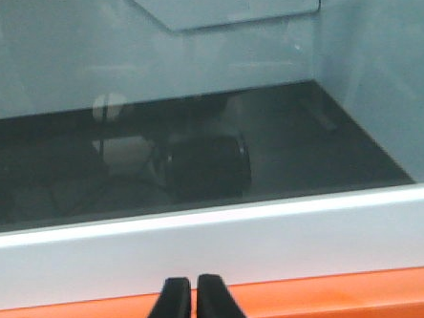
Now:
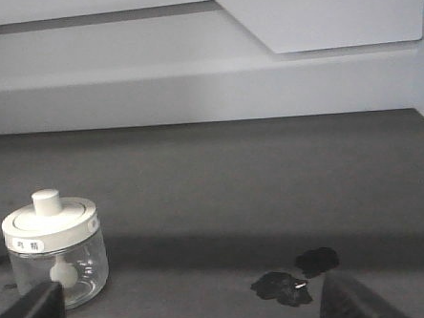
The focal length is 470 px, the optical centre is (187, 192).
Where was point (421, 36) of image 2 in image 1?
[318, 8]
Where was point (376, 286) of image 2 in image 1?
hidden
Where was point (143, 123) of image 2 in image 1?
[34, 113]
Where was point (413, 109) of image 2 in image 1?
[314, 82]
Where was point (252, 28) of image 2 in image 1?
[144, 3]
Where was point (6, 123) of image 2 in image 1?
out of view
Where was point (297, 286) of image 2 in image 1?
out of view
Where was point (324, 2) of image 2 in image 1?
out of view
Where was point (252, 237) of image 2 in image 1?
hidden
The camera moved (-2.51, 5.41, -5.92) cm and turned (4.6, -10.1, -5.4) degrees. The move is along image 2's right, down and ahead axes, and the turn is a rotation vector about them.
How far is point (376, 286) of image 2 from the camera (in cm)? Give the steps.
Match in image 1: hidden, so can't triangulate
Depth by eye ≈ 40.8 cm
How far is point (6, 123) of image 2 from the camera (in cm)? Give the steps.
Match in image 1: out of view, so can't triangulate
Depth by eye ≈ 112.0 cm
